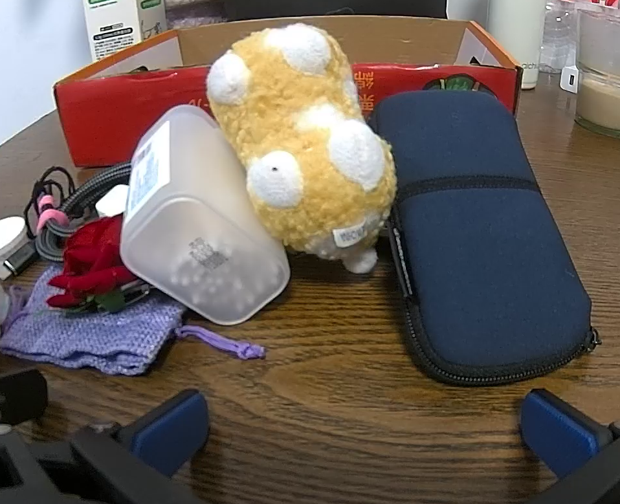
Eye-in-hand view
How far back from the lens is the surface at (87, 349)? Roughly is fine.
Roughly 7 inches.
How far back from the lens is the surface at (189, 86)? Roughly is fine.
Roughly 12 inches.
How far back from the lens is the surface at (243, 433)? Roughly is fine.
Roughly 6 inches.
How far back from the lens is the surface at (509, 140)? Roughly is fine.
Roughly 8 inches.
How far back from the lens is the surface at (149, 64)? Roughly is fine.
Roughly 17 inches.
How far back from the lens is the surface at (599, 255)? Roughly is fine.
Roughly 8 inches.
